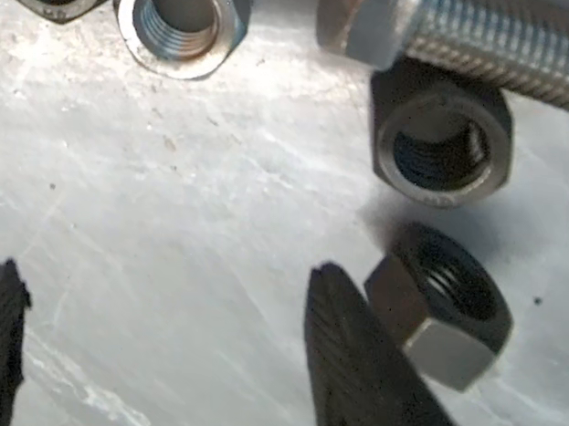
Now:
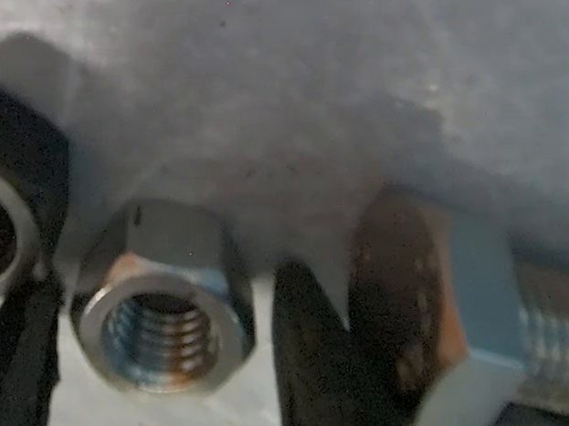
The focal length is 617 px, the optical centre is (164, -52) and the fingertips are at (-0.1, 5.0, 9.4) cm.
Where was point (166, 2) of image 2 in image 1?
out of view
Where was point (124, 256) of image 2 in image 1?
out of view
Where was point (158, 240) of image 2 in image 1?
out of view
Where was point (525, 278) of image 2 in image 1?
out of view
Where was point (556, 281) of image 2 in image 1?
out of view
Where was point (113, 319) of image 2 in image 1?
[143, 6]
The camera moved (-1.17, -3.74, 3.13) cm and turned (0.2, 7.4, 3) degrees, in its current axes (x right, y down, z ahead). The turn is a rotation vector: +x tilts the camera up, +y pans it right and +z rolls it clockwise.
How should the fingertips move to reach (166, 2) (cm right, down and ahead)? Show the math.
Same point in image 1: out of view, so can't triangulate
Estimated depth ≈ 8.4 cm
Right of the camera = (x - centre x) * depth / focal length = (166 - 164) * 8.4 / 617 = 0.0 cm
Down from the camera = (y - centre y) * depth / focal length = (2 - (-52)) * 8.4 / 617 = 0.7 cm
From the fingertips = (right, down, depth) - fingertips = (0.0, 0.7, 8.4) - (-0.1, 5.0, 9.4) = (0.1, -4.3, -1.0) cm
Between the fingers? no
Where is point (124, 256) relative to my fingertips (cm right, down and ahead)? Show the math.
Same point in image 1: out of view, so can't triangulate
Estimated depth ≈ 8.4 cm
Right of the camera ≈ -0.5 cm
Down from the camera ≈ 3.9 cm
From the fingertips = (right, down, depth) - fingertips = (-0.5, 3.9, 8.4) - (-0.1, 5.0, 9.4) = (-0.4, -1.1, -1.0) cm
Between the fingers? maybe
